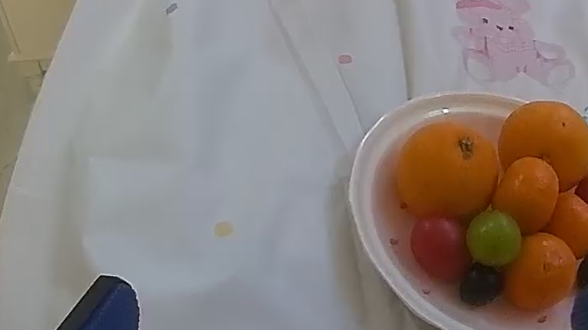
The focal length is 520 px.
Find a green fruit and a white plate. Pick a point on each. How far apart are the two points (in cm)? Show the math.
Green fruit: at (491, 235), depth ~ 25.8 cm
White plate: at (500, 329), depth ~ 25.8 cm
Offset across the image ~ 5.4 cm
Depth offset = 25.8 - 25.8 = 0.0 cm
Distance = sqrt(offset across the image**2 + depth offset**2) = sqrt(5.4**2 + 0.0**2) = 5.4 cm
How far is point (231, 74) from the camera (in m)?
0.347
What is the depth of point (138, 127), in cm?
29.5
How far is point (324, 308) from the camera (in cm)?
25.3
